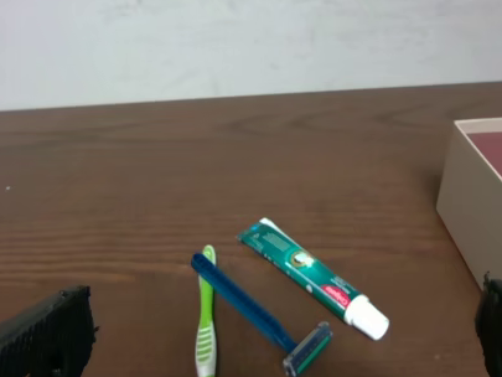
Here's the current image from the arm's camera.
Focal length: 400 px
The span of the toothpaste tube at 264,236 from edge to edge is 2.1 cm.
Straight-line distance, the toothpaste tube at 264,236 to the green toothbrush at 206,332: 9.7 cm.
Depth-wise, of the toothpaste tube at 264,236 and the green toothbrush at 206,332, the nearer is the green toothbrush.
